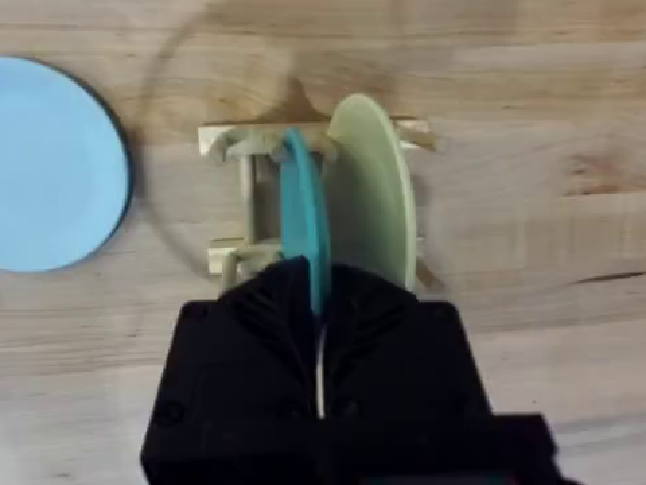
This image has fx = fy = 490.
Q: What is the distance between the camera and the surface at (571, 322)?
[a] 0.542 metres [b] 0.215 metres [c] 0.341 metres [d] 0.860 metres
A: [c]
Q: Say whether the surface at (22, 116) sits closer to the lens than the surface at (179, 301) does.
[a] Yes [b] No
A: [a]
Q: Using depth, how far is the surface at (22, 116) from the surface at (320, 121)?
[a] 0.108 metres [b] 0.158 metres
A: [b]
Q: Check whether the surface at (608, 353) lies at a greater depth than the surface at (320, 121).
[a] No [b] Yes
A: [b]
